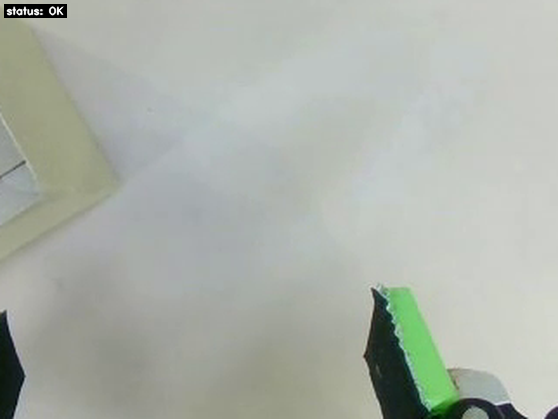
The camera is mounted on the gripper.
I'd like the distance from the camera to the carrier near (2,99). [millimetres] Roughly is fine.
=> 155mm.
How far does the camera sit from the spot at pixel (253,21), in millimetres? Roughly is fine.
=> 241mm.
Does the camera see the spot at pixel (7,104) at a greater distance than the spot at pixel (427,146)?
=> No.
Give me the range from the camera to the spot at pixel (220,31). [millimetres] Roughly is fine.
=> 241mm.
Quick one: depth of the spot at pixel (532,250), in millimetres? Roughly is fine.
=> 246mm.
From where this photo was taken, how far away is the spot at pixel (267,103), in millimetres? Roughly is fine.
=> 242mm.
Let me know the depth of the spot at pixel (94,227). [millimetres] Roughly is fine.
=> 241mm.
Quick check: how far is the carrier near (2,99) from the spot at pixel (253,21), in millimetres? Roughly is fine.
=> 117mm.
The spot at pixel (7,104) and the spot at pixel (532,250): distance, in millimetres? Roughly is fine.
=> 204mm.
